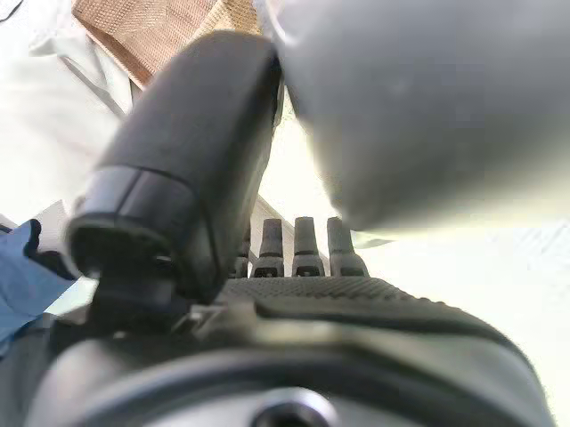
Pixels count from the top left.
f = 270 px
| point (149, 323) camera range (mm) | 52 |
